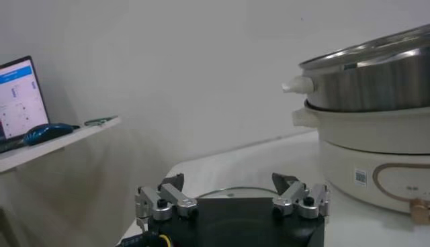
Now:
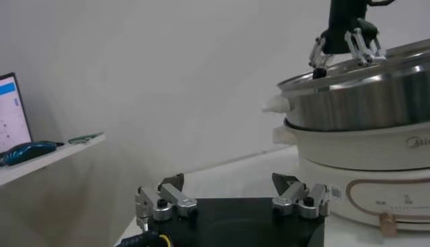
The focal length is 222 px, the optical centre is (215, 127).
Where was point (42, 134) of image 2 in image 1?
[59, 116]
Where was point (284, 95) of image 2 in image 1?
[306, 75]
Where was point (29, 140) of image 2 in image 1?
[46, 122]
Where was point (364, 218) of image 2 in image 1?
[390, 204]
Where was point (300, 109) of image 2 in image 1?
[324, 88]
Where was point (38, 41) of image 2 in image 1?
[52, 24]
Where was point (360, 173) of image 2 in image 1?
[389, 157]
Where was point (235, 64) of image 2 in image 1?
[251, 45]
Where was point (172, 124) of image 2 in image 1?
[185, 108]
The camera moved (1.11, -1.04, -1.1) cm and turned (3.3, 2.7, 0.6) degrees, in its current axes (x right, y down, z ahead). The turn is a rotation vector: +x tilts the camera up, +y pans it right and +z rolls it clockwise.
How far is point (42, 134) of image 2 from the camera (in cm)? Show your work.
Same point in image 1: (59, 116)
Lens distortion: small
Without the rotation = (59, 116) rotated by (-3.3, -2.7, -0.6) degrees = (43, 130)
Parallax in y = 130 - 134 = -4 px, too small to triangulate
Depth: about 80.2 cm
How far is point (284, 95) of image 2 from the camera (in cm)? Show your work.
Same point in image 1: (306, 75)
Lens distortion: small
Without the rotation = (306, 75) rotated by (-3.3, -2.7, -0.6) degrees = (293, 88)
Parallax in x = 293 - 284 = 9 px, too small to triangulate
Depth: about 37.1 cm
